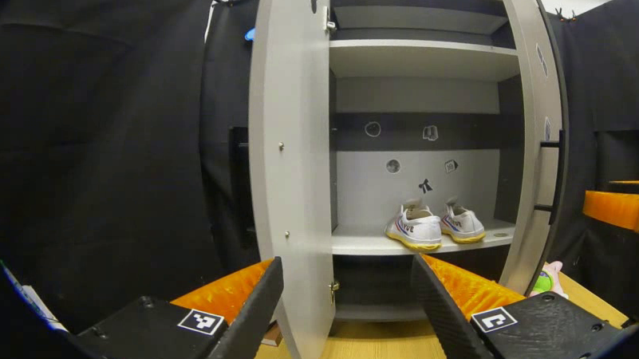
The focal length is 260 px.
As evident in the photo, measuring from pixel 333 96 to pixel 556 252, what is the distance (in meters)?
0.879

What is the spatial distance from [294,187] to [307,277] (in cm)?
15.6

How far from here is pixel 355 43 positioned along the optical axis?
42.3 cm

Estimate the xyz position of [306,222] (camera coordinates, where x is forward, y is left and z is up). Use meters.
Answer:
(0.341, 0.018, -0.067)

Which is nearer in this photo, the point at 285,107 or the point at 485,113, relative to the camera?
the point at 285,107

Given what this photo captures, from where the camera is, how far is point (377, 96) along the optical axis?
678 mm

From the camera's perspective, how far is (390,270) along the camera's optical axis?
0.670 m

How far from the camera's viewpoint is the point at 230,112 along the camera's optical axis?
106.3 centimetres

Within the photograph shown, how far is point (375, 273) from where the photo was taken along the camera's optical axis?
66.6 cm

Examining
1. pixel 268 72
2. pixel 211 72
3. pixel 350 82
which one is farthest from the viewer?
pixel 211 72

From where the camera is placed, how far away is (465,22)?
50.3 centimetres

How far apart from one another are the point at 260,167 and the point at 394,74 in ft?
1.919

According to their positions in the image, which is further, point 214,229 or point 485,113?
point 214,229

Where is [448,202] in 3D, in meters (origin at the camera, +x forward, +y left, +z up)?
(0.566, -0.312, -0.071)

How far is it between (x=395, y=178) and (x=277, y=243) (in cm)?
55.1

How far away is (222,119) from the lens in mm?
1064

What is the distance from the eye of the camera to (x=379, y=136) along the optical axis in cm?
70.1

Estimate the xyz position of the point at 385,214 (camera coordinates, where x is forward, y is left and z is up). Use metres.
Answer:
(0.746, -0.197, -0.122)

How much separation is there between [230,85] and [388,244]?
3.258 feet

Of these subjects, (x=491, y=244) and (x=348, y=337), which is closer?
(x=491, y=244)

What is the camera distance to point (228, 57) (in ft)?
3.347

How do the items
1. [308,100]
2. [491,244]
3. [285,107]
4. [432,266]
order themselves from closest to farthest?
[432,266], [285,107], [308,100], [491,244]

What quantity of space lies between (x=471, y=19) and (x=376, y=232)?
0.725 metres
